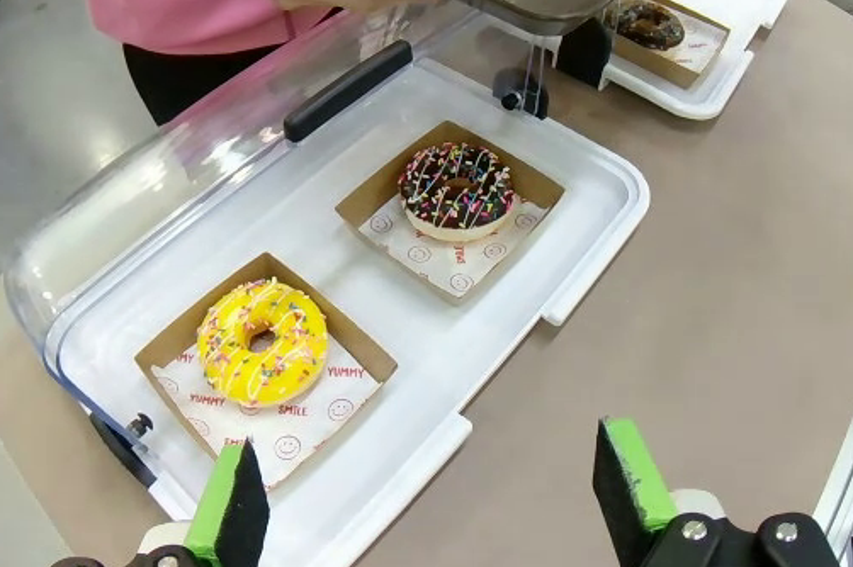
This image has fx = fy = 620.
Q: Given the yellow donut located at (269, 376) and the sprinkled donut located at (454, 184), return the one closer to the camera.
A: The nearer one is the yellow donut.
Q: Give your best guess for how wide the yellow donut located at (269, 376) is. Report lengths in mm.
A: It measures about 92 millimetres.
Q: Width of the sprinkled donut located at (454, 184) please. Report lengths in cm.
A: 9.0 centimetres, roughly.
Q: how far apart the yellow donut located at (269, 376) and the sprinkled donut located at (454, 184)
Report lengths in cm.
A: That's roughly 20.8 centimetres.
